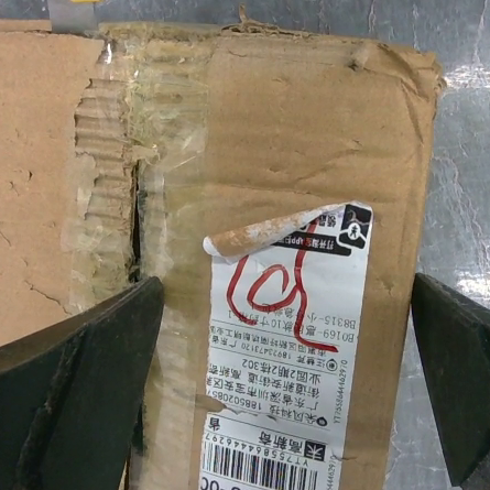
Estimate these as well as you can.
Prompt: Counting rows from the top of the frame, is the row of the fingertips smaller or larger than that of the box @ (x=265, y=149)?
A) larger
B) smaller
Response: A

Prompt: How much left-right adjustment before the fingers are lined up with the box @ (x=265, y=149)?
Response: Left 0.6 cm

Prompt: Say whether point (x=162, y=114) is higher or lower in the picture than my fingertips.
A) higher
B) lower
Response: A

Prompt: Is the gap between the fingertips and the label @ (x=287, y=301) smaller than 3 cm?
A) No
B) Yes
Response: B

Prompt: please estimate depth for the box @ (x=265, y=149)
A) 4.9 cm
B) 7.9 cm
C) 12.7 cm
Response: C

